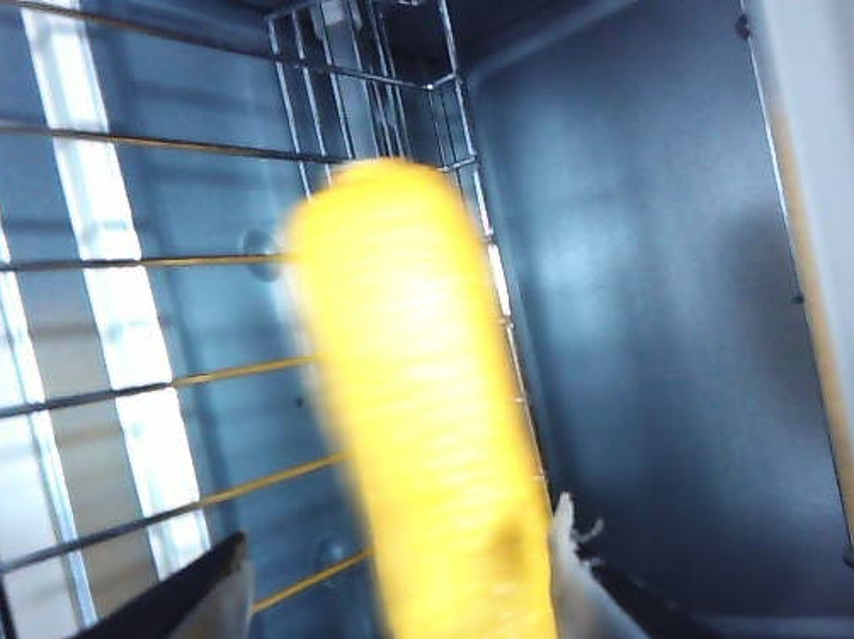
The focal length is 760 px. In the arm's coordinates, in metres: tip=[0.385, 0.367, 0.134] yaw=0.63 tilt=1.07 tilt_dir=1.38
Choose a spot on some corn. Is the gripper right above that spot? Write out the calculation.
Corn: pixel (436, 512)
Spot straight below the gripper: (61, 570)
Error right in the picture ≈ 0.020 m
Error up in the picture ≈ 0.010 m
Picture right, in the arm's axes = (cos(yaw), sin(yaw)) = (cos(0.63), sin(0.63)) = (0.808, 0.589)
Picture up, in the arm's axes = (-sin(yaw), cos(yaw)) = (-0.589, 0.808)
Move = error right * picture right + error up * picture up = 0.020 * (0.808, 0.589) + 0.010 * (-0.589, 0.808) = (0.010, 0.020) m
Goal = tip + move = (0.385, 0.367) + (0.010, 0.020) = (0.395, 0.387) m
Distance to move = sqrt(0.010^2 + 0.020^2) = 0.022 m
Lined up (within 0.02 m)? 0.022 >= 0.02, so no
